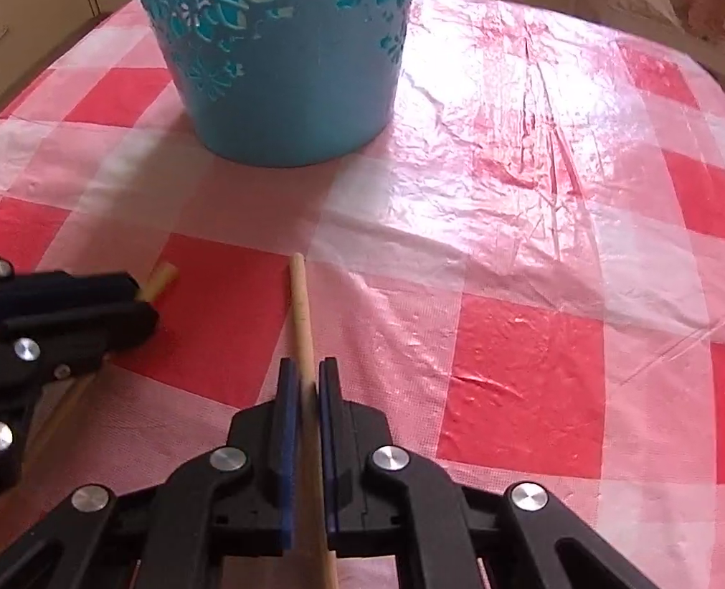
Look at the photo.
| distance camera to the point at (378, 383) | 5.3 inches |
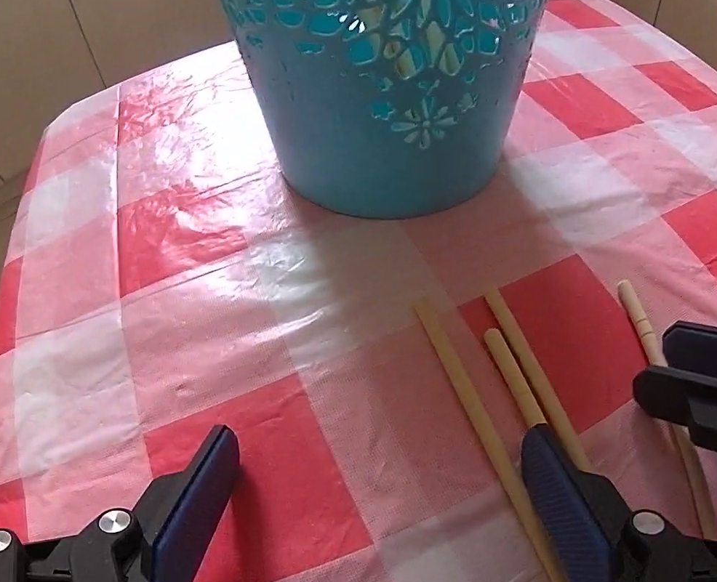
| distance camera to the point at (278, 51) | 4.5 inches |
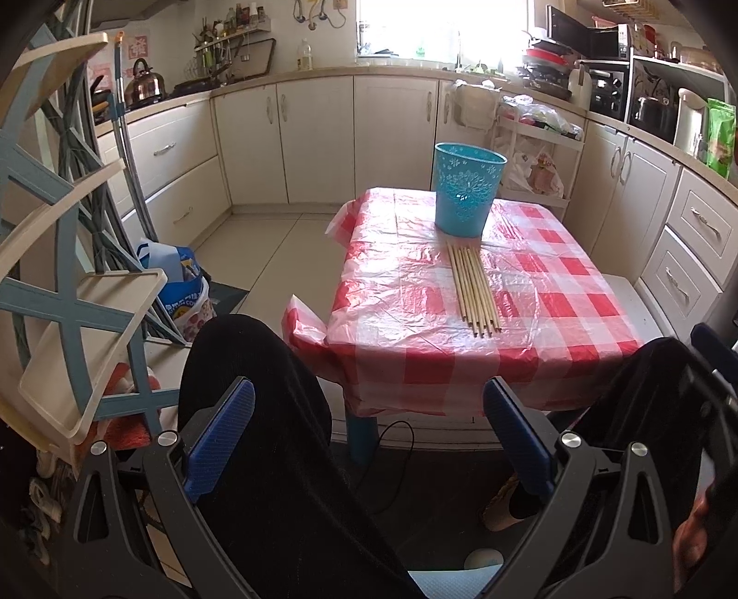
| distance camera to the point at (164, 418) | 12.7 inches |
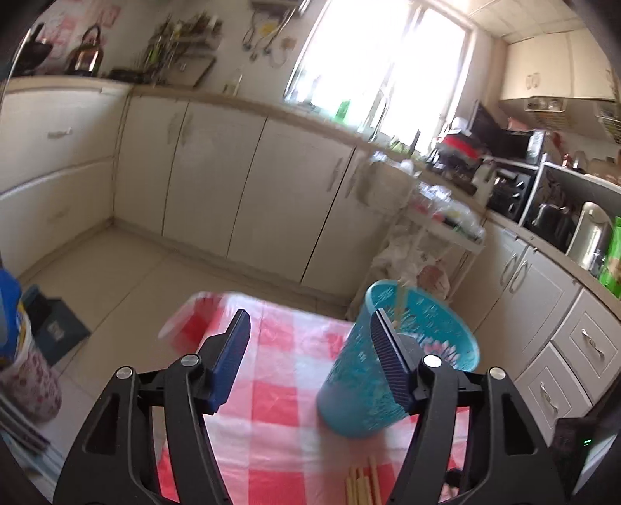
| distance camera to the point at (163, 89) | 29.4 inches |
